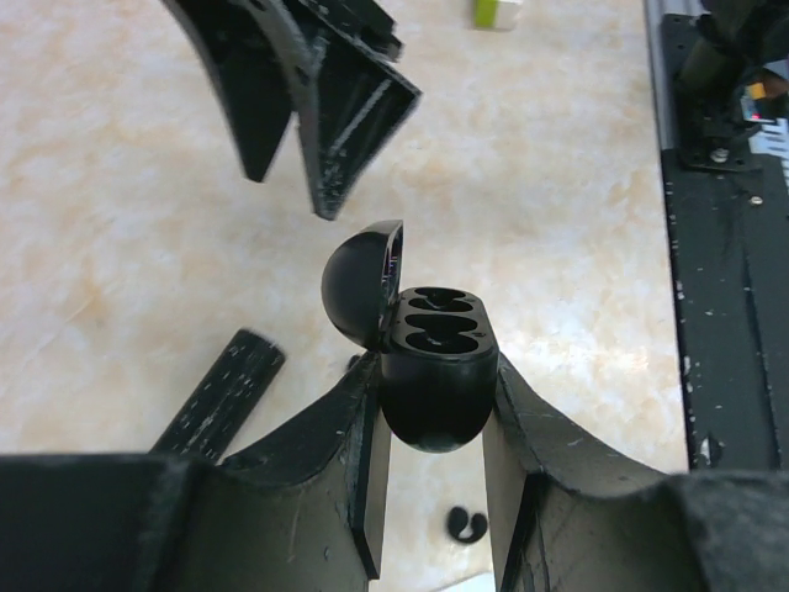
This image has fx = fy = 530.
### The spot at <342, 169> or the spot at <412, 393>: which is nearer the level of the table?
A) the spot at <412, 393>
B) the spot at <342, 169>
B

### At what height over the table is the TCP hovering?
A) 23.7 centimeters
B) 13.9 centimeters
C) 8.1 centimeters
A

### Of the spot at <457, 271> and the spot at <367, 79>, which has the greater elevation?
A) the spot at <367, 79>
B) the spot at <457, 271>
A

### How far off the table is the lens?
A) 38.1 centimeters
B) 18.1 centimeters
A

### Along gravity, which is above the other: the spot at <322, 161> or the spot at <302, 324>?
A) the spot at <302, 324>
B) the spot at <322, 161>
B

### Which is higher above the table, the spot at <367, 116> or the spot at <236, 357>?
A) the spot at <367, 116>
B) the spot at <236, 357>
A

